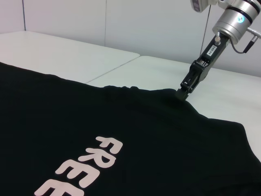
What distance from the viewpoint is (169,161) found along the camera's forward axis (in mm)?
354

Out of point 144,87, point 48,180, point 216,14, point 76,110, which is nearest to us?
point 48,180

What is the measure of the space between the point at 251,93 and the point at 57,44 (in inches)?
25.43

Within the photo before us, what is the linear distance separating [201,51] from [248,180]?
573 mm

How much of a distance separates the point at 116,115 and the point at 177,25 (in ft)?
1.609

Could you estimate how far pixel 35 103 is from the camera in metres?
0.482

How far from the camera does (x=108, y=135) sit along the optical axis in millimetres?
403

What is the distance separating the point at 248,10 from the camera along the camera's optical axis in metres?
0.455

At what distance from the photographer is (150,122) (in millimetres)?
450

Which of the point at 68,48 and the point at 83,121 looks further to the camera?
the point at 68,48

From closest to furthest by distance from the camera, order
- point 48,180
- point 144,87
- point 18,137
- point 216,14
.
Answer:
1. point 48,180
2. point 18,137
3. point 144,87
4. point 216,14

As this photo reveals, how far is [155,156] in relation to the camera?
1.185 feet

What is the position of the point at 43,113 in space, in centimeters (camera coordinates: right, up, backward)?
(-15.2, -2.5, -45.0)

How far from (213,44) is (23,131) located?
37.4 cm

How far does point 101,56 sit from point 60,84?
278mm

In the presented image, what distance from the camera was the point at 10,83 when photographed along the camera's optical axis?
548 mm

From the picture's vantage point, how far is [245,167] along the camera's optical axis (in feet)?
1.164

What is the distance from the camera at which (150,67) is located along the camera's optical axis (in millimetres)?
764

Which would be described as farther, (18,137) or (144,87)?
(144,87)

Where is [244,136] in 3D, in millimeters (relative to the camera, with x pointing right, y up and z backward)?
(200, -64, -428)

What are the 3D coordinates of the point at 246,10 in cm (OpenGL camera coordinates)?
(21.6, 16.1, -45.5)

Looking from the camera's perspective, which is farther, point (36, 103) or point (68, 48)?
point (68, 48)

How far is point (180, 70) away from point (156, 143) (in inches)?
16.27
